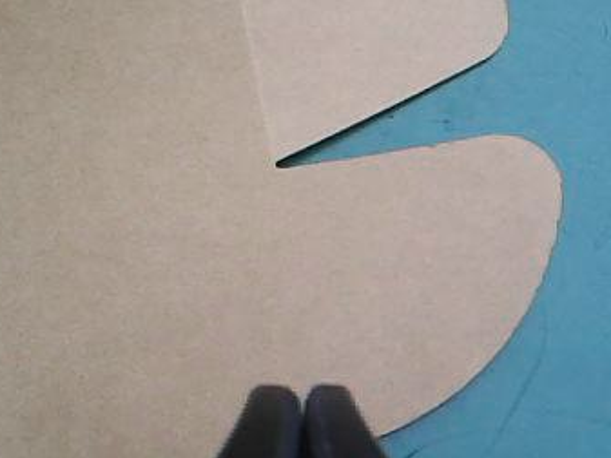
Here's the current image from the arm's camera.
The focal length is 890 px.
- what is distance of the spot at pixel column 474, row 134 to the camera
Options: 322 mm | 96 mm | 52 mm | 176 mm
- 322 mm
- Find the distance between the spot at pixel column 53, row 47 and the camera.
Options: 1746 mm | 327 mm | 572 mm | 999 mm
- 327 mm
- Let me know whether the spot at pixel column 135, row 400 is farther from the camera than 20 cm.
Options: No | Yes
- Yes
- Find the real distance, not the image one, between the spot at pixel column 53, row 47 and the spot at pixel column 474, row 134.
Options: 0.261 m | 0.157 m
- 0.157 m
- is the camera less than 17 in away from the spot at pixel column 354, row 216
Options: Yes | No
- Yes
